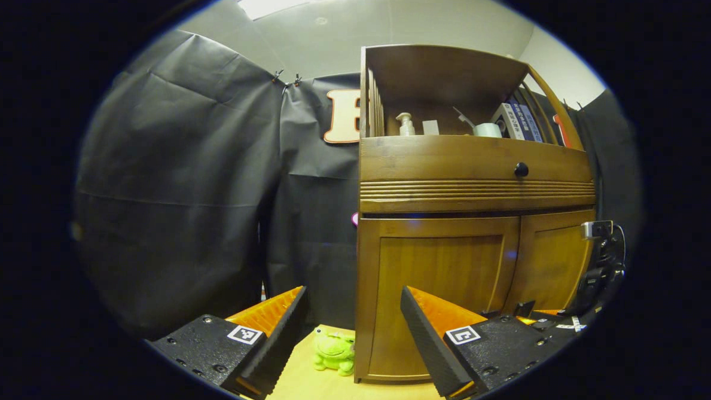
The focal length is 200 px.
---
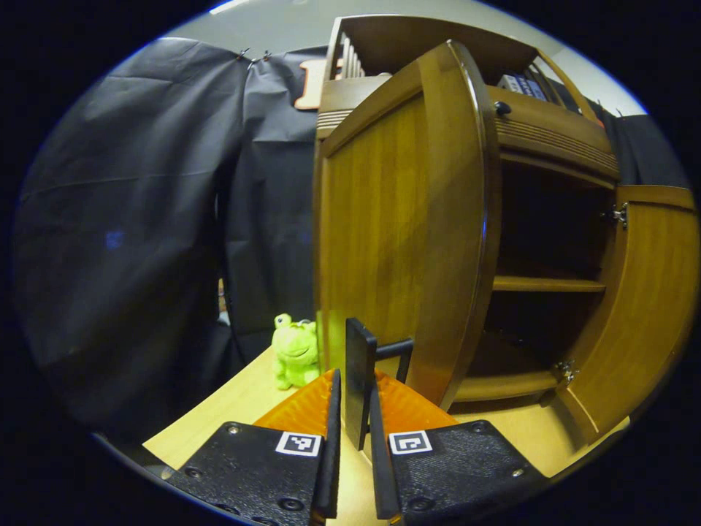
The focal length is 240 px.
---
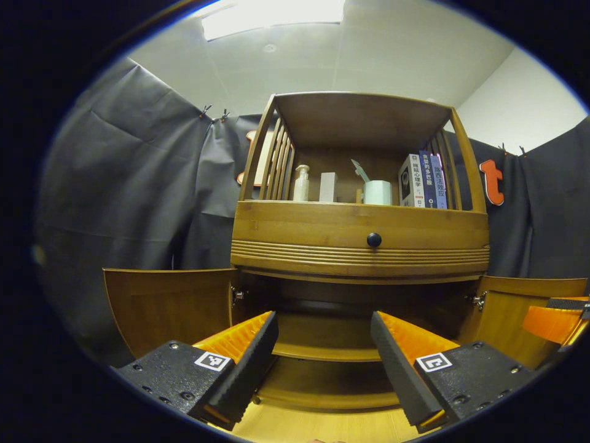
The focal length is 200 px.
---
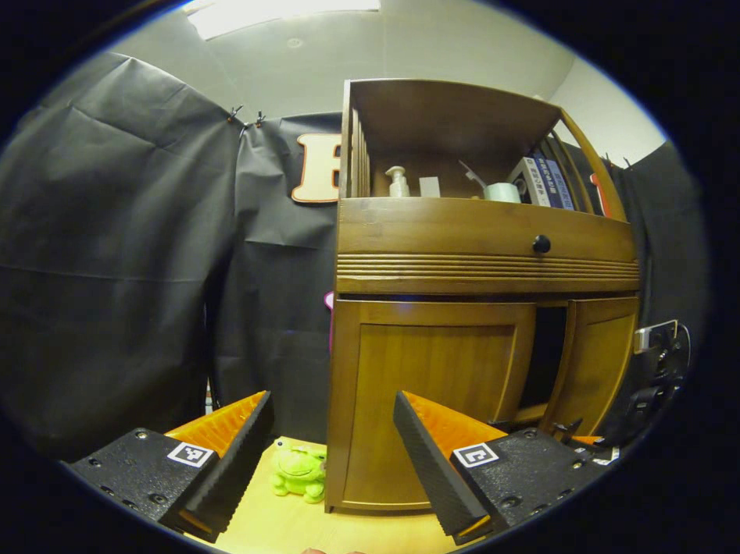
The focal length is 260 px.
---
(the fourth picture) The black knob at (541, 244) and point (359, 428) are 0.372 m apart.
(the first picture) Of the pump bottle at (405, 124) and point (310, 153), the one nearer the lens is the pump bottle at (405, 124).
